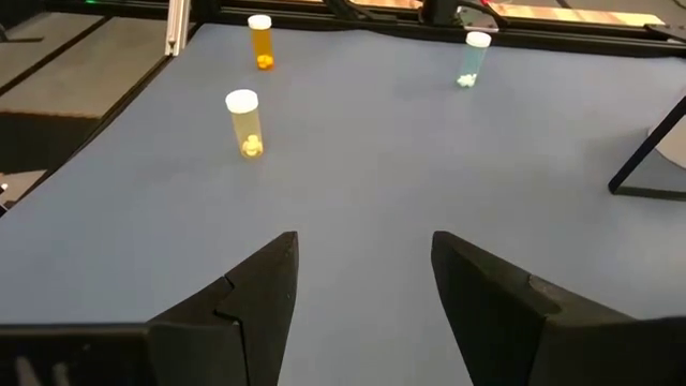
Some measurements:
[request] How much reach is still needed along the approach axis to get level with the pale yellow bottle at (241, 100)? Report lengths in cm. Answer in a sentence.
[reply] Along the tool axis, the pale yellow bottle at (241, 100) sits beyond the tool tip by 21.4 centimeters.
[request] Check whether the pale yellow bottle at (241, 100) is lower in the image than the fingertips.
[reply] No.
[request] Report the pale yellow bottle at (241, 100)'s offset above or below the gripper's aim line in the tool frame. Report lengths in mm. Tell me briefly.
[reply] Move 23 millimeters up.
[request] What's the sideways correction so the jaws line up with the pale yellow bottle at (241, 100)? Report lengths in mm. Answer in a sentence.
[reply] Seen from the wrist camera, the pale yellow bottle at (241, 100) is offset from the fingertips by 97 millimeters left.
